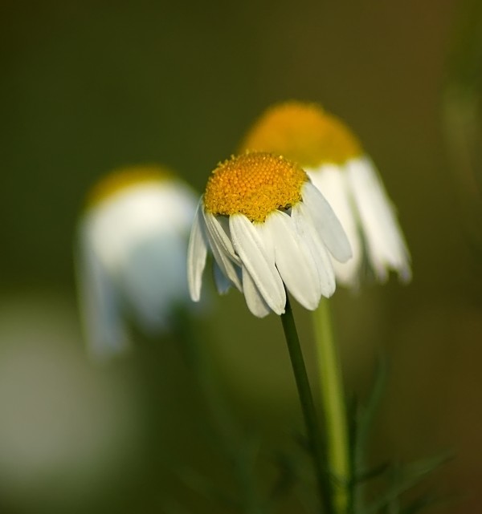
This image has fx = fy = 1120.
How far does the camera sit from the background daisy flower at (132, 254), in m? 0.107 metres.
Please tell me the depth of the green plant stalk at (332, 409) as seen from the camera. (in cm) 8.0 centimetres.
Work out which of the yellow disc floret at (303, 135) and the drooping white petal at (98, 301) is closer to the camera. The yellow disc floret.
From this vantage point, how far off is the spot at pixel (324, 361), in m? 0.080 metres.
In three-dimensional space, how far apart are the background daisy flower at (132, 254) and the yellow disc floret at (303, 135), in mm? 29 millimetres.
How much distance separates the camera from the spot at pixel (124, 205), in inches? 4.2 inches.
